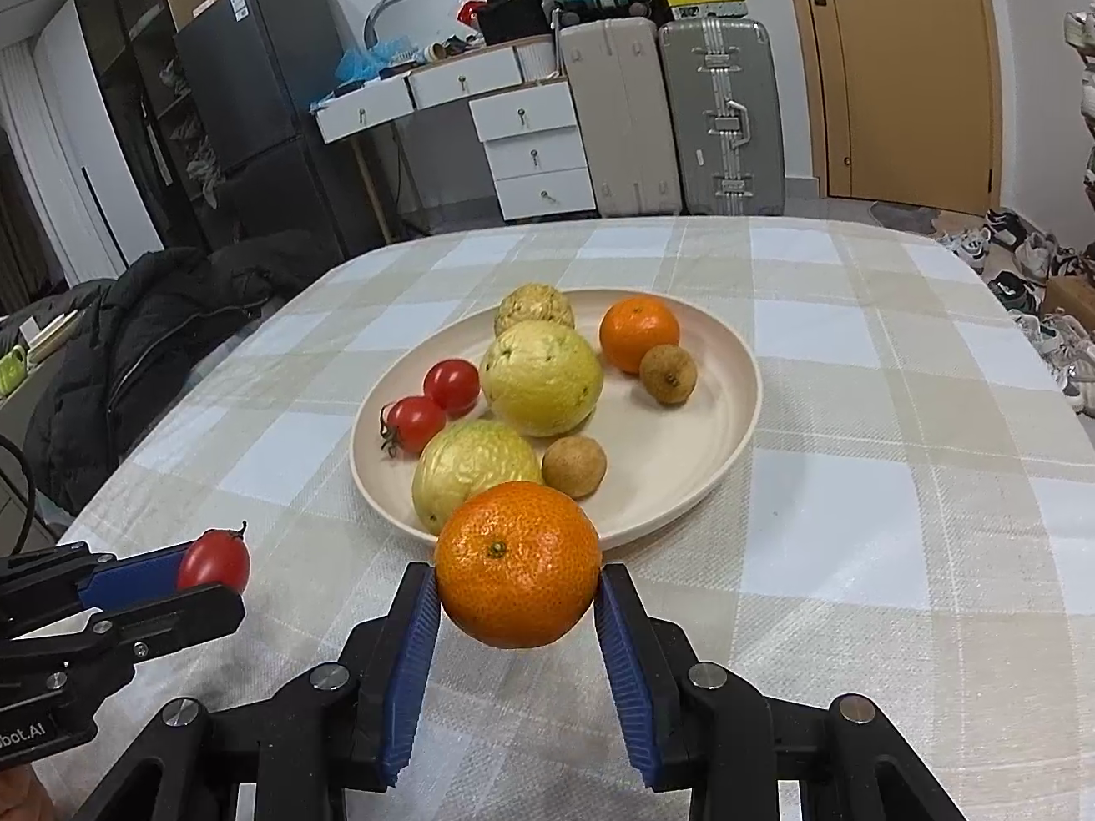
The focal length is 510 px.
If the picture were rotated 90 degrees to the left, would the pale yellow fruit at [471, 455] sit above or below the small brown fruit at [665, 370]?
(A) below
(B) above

A

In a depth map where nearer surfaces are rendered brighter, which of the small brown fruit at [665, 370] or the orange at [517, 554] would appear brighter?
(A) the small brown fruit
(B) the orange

B

